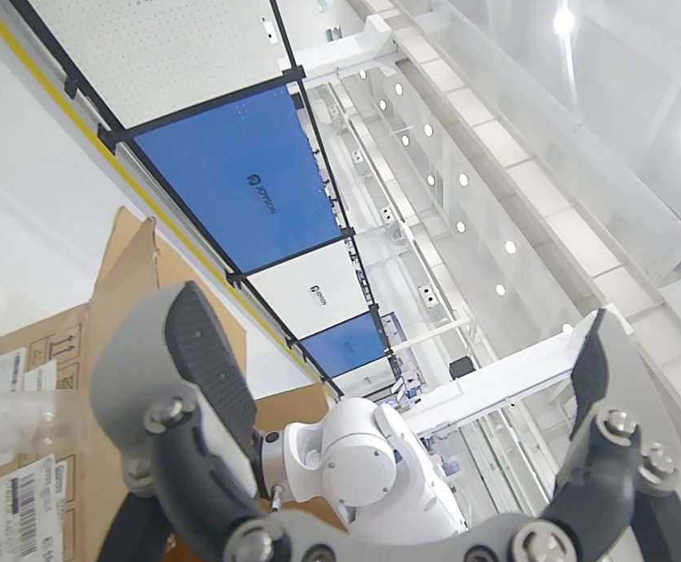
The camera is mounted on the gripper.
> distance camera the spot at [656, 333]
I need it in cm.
713.2 cm
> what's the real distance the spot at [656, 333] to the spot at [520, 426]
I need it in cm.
404.5 cm
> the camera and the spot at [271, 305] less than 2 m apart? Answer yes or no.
no
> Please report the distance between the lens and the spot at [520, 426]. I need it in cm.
942.5 cm
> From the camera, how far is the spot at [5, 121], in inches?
62.4 in
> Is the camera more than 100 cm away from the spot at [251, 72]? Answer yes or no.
yes
